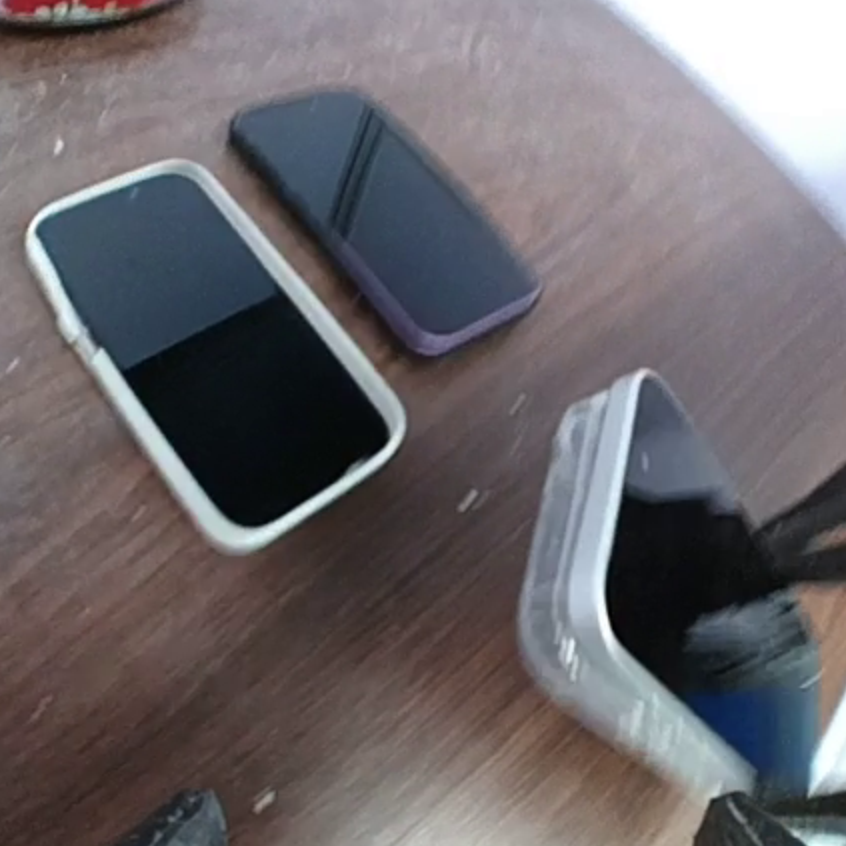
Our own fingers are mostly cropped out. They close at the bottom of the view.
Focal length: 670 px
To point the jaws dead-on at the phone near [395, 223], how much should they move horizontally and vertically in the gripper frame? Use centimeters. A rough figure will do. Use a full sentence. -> The alignment correction needed for the phone near [395, 223] in the tool frame is 3 centimeters left and 8 centimeters up.
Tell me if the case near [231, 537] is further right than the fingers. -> No.
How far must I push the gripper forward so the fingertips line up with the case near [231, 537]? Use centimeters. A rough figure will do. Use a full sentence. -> Along where the gripper points, the separation between its tips and the case near [231, 537] is 10 centimeters.
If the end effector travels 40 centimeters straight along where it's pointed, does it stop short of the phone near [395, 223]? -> No.
